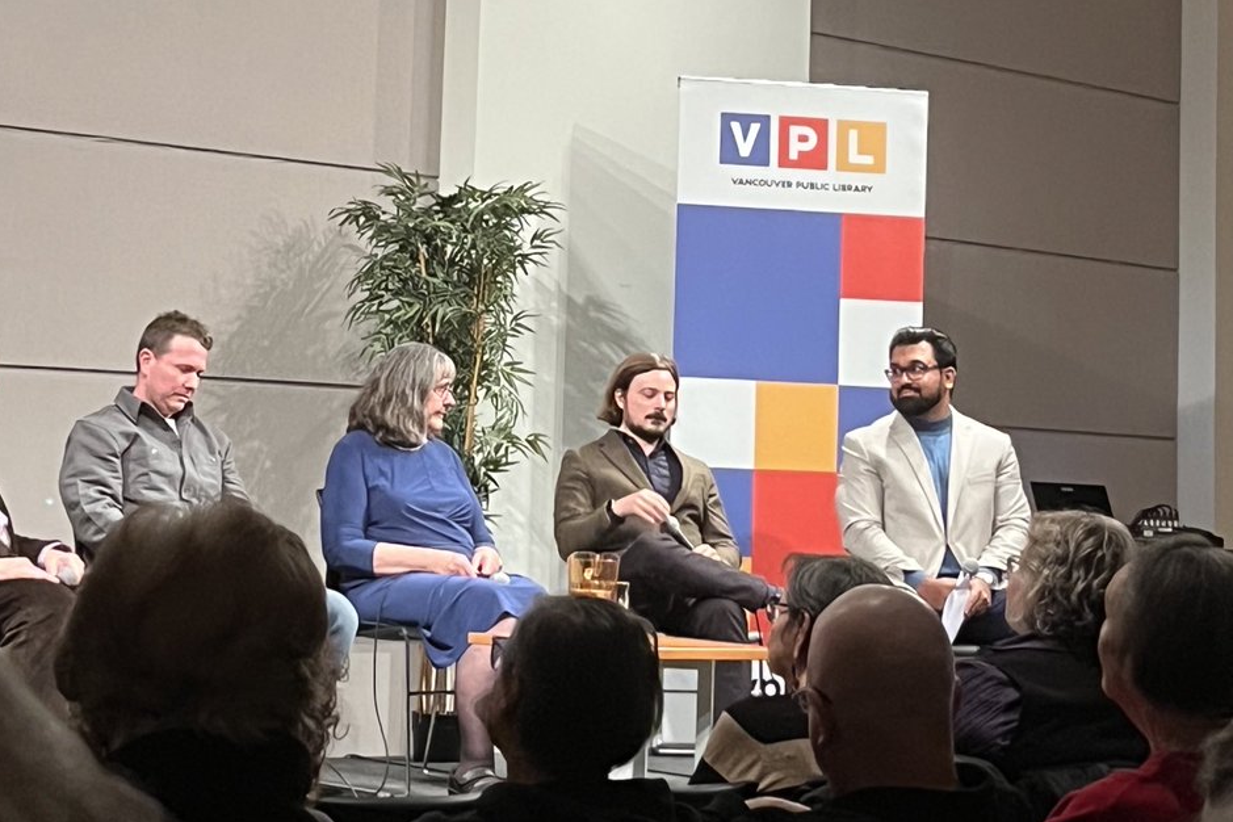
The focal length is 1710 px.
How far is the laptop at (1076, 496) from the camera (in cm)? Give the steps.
Edge pixels: (1031, 495), (1110, 501)
Real span ~ 33.6 cm
Span in pixels = sqrt((1110 - 1031)**2 + (501 - 495)**2) = 79 px
Depth = focal length * real span / span in pixels = 1710 * 33.6 / 79 = 727.3 cm
